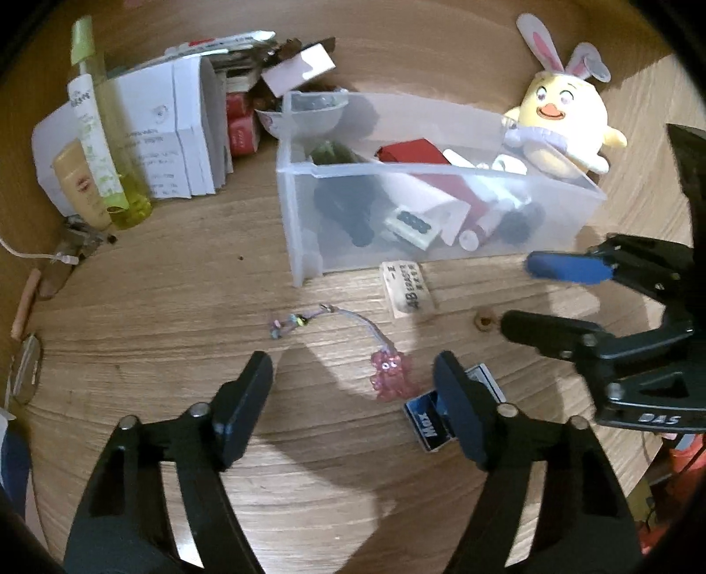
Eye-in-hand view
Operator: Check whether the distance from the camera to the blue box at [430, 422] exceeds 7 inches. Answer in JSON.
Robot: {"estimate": false}
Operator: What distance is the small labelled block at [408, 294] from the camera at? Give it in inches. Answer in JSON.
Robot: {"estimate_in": 6.0}
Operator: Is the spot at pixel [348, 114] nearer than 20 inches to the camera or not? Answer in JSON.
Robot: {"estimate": true}
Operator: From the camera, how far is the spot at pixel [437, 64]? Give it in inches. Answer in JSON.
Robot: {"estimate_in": 11.0}
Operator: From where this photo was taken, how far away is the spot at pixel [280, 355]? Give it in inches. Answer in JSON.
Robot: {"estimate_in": 5.3}
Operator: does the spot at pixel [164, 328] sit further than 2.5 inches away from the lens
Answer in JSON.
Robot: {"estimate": true}
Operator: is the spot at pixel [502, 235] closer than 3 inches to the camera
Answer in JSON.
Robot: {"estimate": false}
